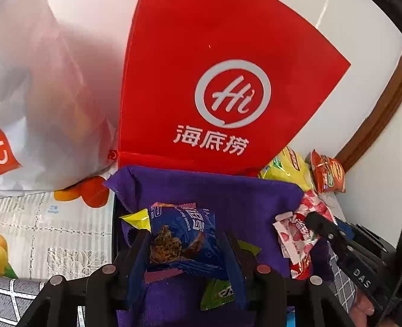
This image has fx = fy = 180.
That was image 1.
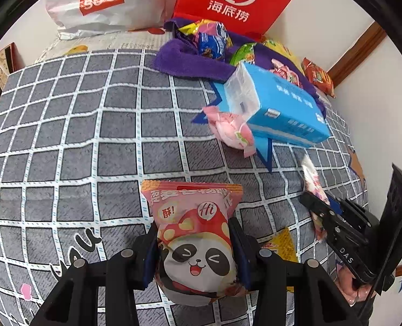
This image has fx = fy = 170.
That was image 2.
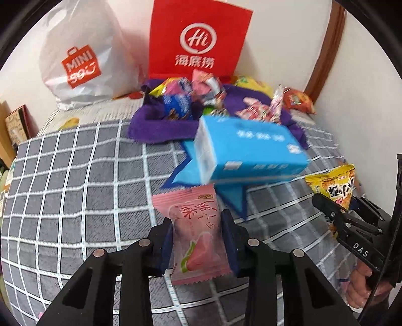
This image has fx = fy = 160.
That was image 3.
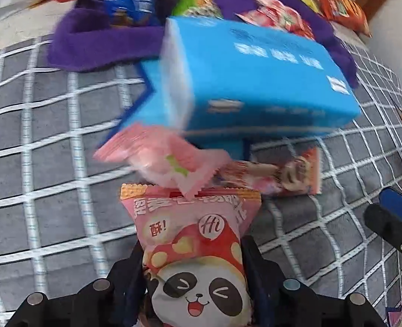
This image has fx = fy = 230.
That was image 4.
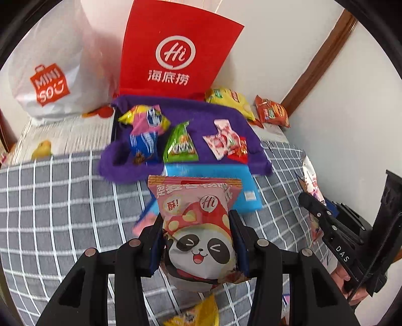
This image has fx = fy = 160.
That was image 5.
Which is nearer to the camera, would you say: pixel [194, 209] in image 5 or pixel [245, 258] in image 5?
pixel [245, 258] in image 5

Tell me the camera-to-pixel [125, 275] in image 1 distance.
6.4 centimetres

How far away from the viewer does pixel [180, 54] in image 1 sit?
13.9 centimetres

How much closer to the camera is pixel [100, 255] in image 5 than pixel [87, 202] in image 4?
6.7 centimetres

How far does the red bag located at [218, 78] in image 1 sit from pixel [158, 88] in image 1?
5.8 centimetres

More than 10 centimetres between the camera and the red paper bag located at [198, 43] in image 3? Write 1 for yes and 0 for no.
1

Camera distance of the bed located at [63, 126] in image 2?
12.9 centimetres

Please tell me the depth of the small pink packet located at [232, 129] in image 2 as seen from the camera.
16.1 centimetres

